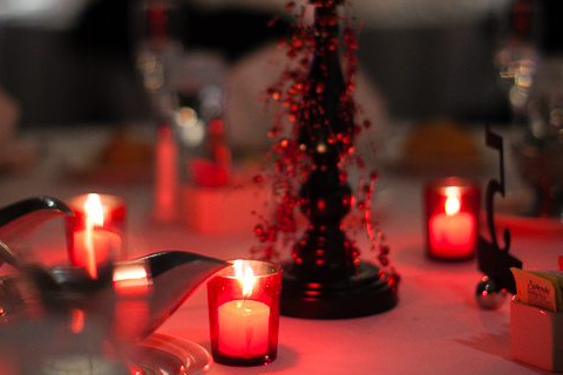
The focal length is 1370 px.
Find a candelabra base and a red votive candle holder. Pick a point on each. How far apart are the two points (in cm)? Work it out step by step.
Candelabra base: pixel (338, 294), depth ≈ 92.4 cm
Red votive candle holder: pixel (244, 313), depth ≈ 83.3 cm
Difference across the image ≈ 6.3 cm
Depth difference = 92.4 - 83.3 = 9.1 cm
Distance = sqrt(difference across the image^2 + depth difference^2) = sqrt(6.3^2 + 9.1^2) = 11.1 cm
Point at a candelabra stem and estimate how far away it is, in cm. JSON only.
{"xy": [327, 128], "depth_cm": 93.7}
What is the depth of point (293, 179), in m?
0.966
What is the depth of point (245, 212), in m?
1.164
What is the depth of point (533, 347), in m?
0.831
